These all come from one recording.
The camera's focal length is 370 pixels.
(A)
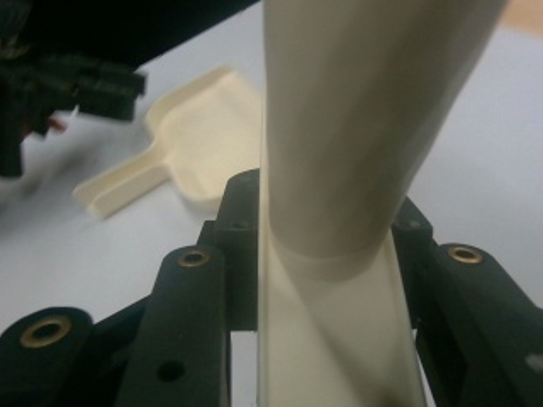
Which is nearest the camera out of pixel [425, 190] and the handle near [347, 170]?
The handle near [347, 170].
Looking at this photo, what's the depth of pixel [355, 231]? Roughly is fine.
69 mm.
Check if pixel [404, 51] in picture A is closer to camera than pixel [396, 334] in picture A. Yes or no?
Yes.
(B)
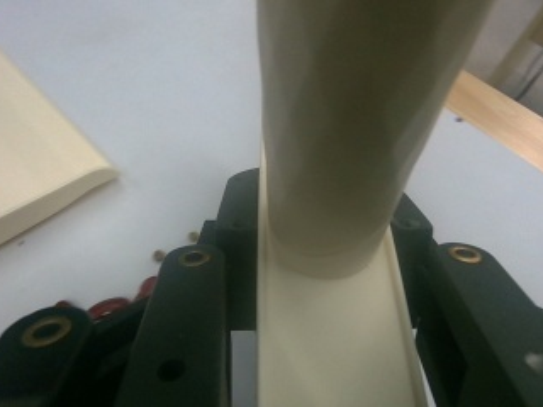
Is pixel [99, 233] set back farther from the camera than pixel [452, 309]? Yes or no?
Yes.
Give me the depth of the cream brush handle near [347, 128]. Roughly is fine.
51 mm.
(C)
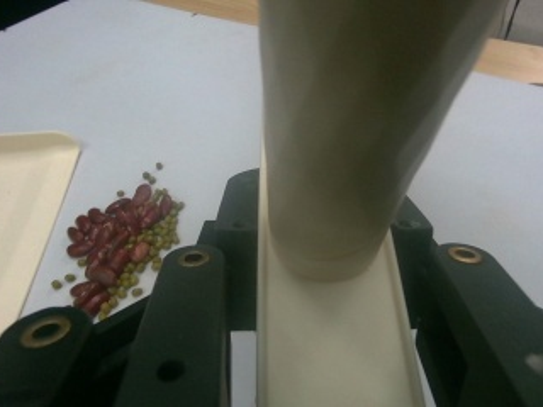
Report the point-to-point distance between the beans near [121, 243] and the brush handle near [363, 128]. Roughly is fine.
185 mm.
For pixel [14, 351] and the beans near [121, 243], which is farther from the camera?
The beans near [121, 243].
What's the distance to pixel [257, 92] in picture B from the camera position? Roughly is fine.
231 mm.
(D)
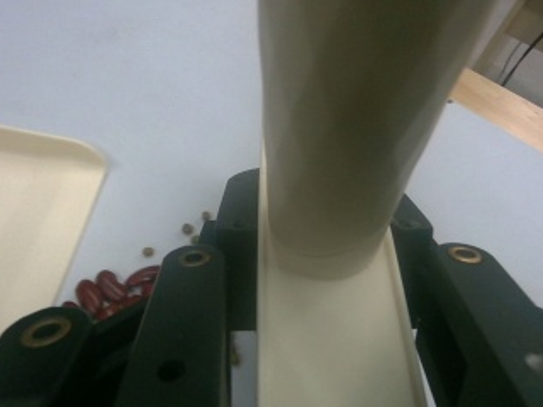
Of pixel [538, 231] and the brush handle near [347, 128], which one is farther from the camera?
Pixel [538, 231].
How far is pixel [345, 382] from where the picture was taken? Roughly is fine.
64 mm.
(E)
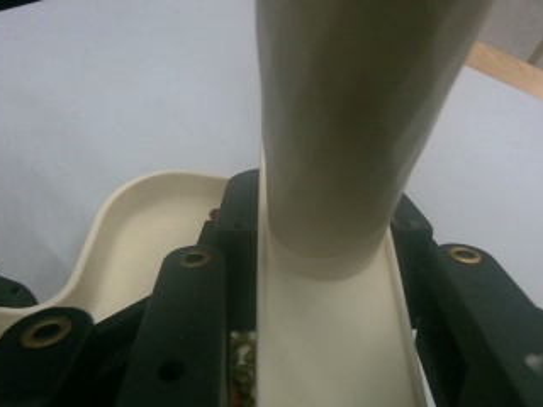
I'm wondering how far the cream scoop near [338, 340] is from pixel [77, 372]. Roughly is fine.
43 mm.
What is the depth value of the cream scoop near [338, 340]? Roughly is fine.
68 mm.
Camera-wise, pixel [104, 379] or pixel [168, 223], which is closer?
Pixel [104, 379].
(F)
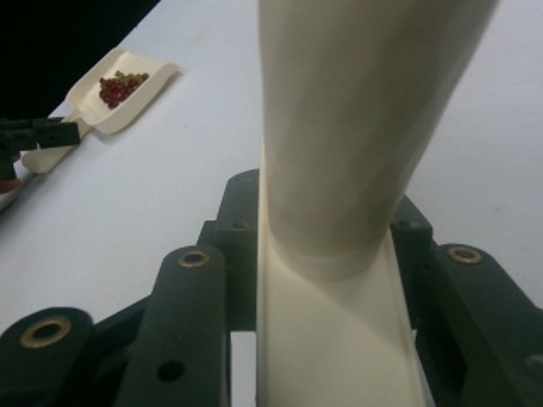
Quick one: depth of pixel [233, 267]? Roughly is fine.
82 mm.
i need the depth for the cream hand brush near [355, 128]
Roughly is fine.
51 mm.
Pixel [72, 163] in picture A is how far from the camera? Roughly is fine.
368 mm.
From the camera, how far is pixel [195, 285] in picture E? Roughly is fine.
67 mm.
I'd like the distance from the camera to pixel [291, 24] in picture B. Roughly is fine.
44 mm.
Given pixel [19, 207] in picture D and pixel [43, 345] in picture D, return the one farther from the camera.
Pixel [19, 207] in picture D.
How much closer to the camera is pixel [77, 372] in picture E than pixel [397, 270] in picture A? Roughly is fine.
24 mm.
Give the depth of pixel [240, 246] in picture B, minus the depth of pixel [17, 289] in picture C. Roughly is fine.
-116 mm.
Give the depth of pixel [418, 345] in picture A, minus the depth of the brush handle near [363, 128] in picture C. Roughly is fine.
30 mm.
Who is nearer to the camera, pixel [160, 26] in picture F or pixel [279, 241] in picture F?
Pixel [279, 241] in picture F.
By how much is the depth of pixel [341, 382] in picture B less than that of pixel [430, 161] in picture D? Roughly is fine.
160 mm.
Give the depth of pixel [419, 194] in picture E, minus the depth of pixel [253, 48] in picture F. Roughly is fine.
-126 mm.
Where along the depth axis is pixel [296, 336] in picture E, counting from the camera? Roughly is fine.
69 mm.
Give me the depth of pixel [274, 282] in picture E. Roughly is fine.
77 mm.
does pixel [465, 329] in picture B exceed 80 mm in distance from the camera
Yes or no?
No.
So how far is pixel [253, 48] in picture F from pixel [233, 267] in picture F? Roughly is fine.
299 mm.
